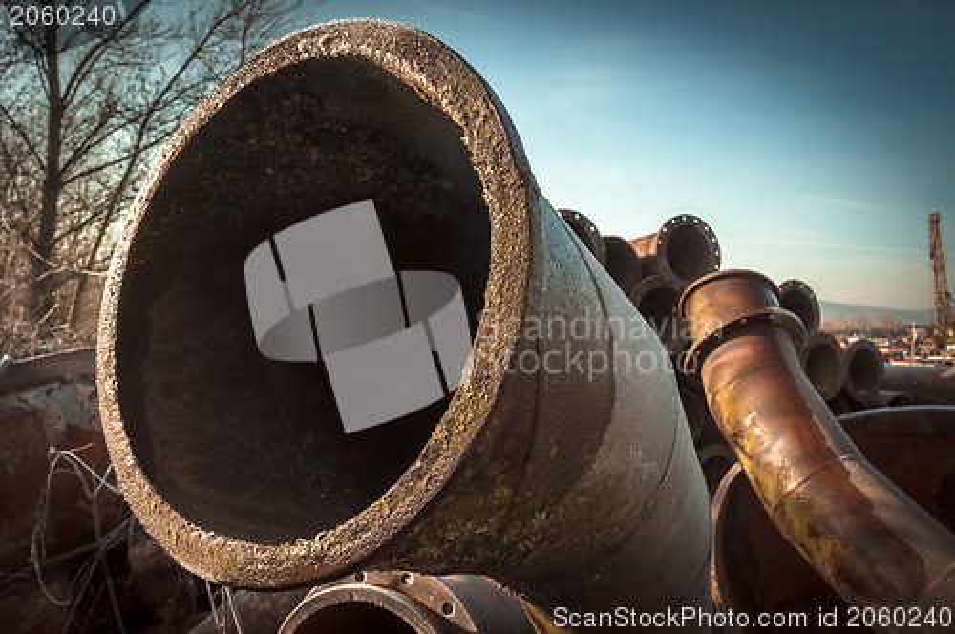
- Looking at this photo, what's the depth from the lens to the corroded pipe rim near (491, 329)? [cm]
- It's roughly 95.2cm from the lens.
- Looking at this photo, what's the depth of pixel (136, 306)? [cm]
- It's roughly 130.7cm from the lens.
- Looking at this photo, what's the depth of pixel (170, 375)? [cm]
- It's roughly 134.8cm from the lens.
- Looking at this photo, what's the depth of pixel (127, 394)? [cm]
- It's roughly 126.4cm from the lens.
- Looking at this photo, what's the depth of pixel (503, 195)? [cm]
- It's roughly 99.5cm from the lens.
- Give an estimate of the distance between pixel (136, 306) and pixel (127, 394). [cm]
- 15.3cm
